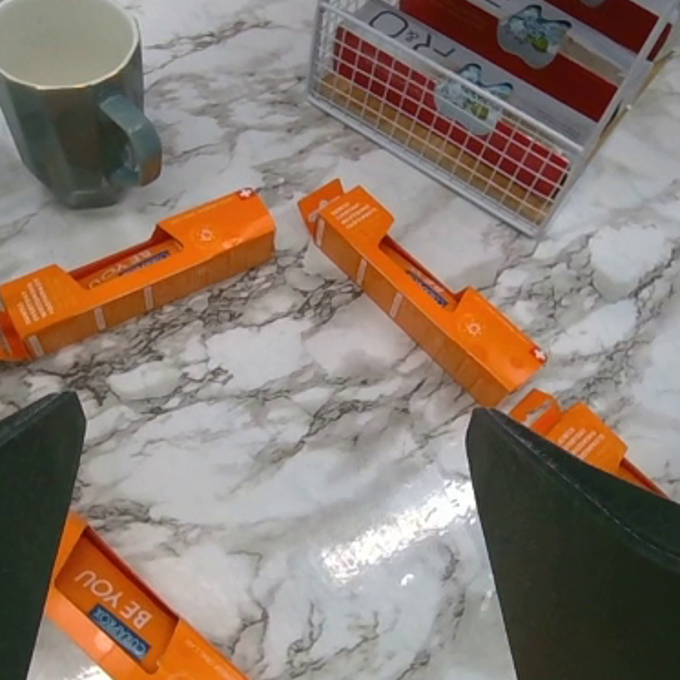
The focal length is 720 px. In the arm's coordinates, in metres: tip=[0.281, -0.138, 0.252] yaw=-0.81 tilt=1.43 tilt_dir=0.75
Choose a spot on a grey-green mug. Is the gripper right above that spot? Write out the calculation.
Grey-green mug: pixel (59, 44)
Spot straight below the gripper: (241, 624)
Offset right in the picture ≈ -0.117 m
Offset up in the picture ≈ 0.286 m
Picture right, in the arm's axes = (cos(yaw), sin(yaw)) = (cos(-0.81), sin(-0.81)) = (0.689, -0.724)
Picture up, in the arm's axes = (-sin(yaw), cos(yaw)) = (0.724, 0.689)
Move = offset right × picture right + offset up × picture up = -0.117 × (0.689, -0.724) + 0.286 × (0.724, 0.689) = (0.126, 0.282) m
Goal = tip + move = (0.281, -0.138) + (0.126, 0.282) = (0.407, 0.144) m
Length of the move = √(0.126² + 0.282²) = 0.309 m
Lined up (within 0.02 m)? 0.309 ≥ 0.02, so no
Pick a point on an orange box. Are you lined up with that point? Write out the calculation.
Orange box: pixel (471, 340)
Spot straight below the gripper: (241, 624)
Offset right in the picture ≈ 0.122 m
Offset up in the picture ≈ 0.145 m
Picture right, in the arm's axes = (cos(yaw), sin(yaw)) = (cos(-0.81), sin(-0.81)) = (0.689, -0.724)
Picture up, in the arm's axes = (-sin(yaw), cos(yaw)) = (0.724, 0.689)
Move = offset right × picture right + offset up × picture up = 0.122 × (0.689, -0.724) + 0.145 × (0.724, 0.689) = (0.189, 0.012) m
Goal = tip + move = (0.281, -0.138) + (0.189, 0.012) = (0.470, -0.126) m
Length of the move = √(0.189² + 0.012²) = 0.189 m
Lined up (within 0.02 m)? 0.189 ≥ 0.02, so no
